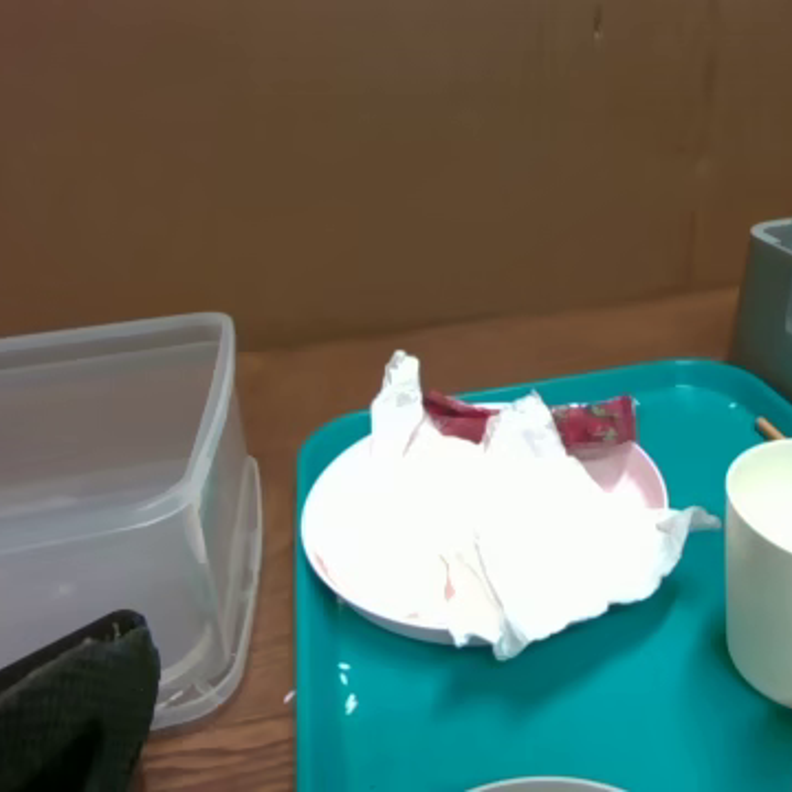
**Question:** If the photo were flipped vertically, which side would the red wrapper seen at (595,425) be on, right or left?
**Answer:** right

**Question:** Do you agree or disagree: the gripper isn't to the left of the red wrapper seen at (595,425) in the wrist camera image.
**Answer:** disagree

